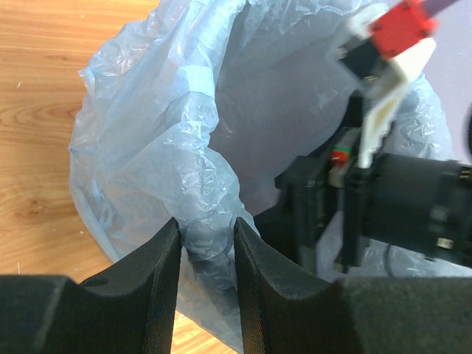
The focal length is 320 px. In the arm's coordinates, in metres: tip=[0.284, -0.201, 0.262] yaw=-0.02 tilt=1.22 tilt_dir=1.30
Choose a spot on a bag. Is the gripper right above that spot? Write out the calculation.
Bag: pixel (164, 133)
Spot straight below the gripper: (81, 245)
Error right in the picture ≈ -0.032 m, ignoring height (the point only appears right of the landing spot because of the viewpoint)
Error up in the picture ≈ 0.029 m
Picture right, in the arm's axes = (cos(yaw), sin(yaw)) = (cos(-0.02), sin(-0.02)) = (1.000, -0.020)
Picture up, in the arm's axes = (-sin(yaw), cos(yaw)) = (0.020, 1.000)
Move = error right × picture right + error up × picture up = -0.032 × (1.000, -0.020) + 0.029 × (0.020, 1.000) = (-0.031, 0.030) m
Goal = tip + move = (0.284, -0.201) + (-0.031, 0.030) = (0.253, -0.171) m
Length of the move = √((-0.031)² + 0.030²) = 0.043 m
Lined up (within 0.02 m)? 0.043 ≥ 0.02, so no
